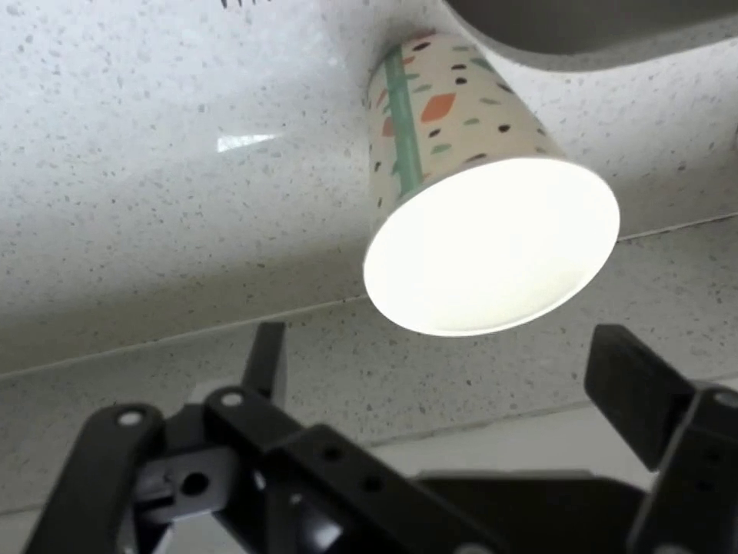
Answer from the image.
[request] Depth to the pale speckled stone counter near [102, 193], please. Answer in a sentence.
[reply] In camera coordinates, the pale speckled stone counter near [102, 193] has a depth of 0.29 meters.
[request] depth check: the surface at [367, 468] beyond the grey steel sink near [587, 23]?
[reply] no
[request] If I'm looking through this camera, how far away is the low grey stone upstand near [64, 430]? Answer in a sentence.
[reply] The low grey stone upstand near [64, 430] has a depth from the camera of 0.36 meters.
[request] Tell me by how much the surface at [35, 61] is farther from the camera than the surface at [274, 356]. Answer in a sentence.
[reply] From the camera, the surface at [35, 61] is more distant than the surface at [274, 356] by 0.10 meters.
